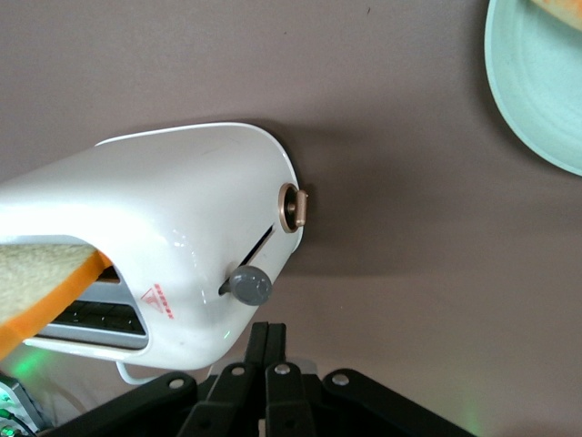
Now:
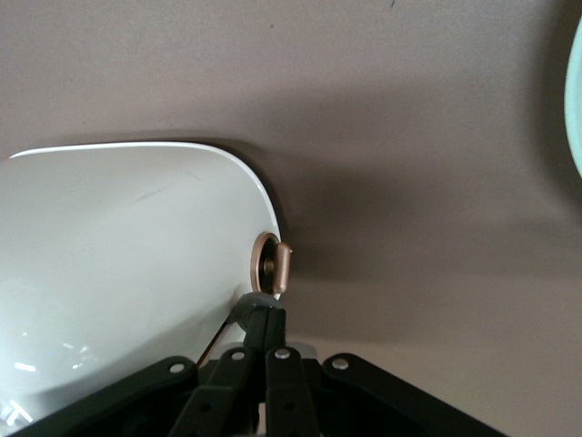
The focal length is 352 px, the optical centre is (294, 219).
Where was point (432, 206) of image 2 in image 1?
[411, 157]
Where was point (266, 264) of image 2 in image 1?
[289, 207]
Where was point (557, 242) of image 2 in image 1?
[507, 178]
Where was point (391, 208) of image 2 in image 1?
[381, 162]
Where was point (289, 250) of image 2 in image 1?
[306, 195]
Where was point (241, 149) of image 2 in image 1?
[267, 125]
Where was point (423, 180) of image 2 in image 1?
[402, 138]
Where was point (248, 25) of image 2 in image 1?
[268, 34]
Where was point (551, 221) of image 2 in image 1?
[500, 161]
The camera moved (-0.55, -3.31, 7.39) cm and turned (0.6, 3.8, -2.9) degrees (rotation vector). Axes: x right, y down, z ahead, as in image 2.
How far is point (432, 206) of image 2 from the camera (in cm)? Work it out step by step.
Same point in image 1: (411, 157)
Lens distortion: small
Corrected for the turn = (411, 157) rotated by (-0.6, -3.8, 2.9) degrees = (388, 167)
Shift in x = 388 - 432 = -44 px
Pixels from centre = 388 - 294 = 94 px
Depth = (focal length * move right - pixels from centre * move ahead) / shift = (352 * (-0.55) - 94 * 7.39) / (-44) = (-193.6 - 694.66) / (-44) = -888.26 / (-44) = 20.2 cm
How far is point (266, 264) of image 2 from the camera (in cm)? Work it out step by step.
Same point in image 1: (289, 207)
Lens distortion: small
Corrected for the turn = (289, 207) rotated by (-0.6, -3.8, 2.9) degrees = (266, 210)
Shift in y = 210 - 264 = -54 px
Pixels from centre = 210 - 219 = -9 px
Depth = (focal length * move down - pixels from centre * move ahead) / shift = (352 * (-3.31) - (-9) * 7.39) / (-54) = (-1165.12 - (-66.51)) / (-54) = -1098.61 / (-54) = 20.3 cm
